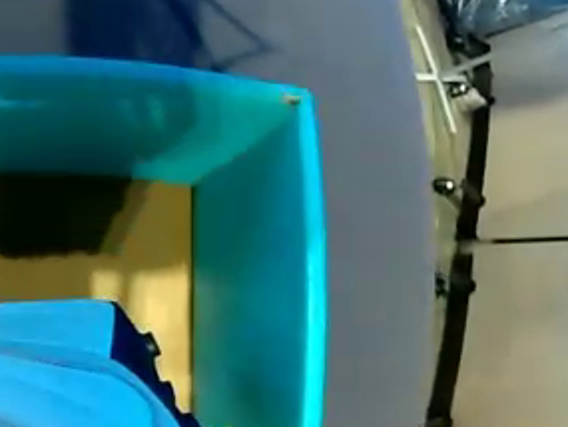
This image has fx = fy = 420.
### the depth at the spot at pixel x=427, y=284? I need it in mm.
382

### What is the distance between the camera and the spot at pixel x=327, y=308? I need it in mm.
322

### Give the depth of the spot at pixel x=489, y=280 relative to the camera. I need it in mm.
1386

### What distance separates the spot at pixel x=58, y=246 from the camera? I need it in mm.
228

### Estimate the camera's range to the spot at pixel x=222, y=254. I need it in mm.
225

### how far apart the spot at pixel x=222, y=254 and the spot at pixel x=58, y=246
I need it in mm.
102

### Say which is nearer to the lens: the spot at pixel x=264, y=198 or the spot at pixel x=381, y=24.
spot at pixel x=264, y=198

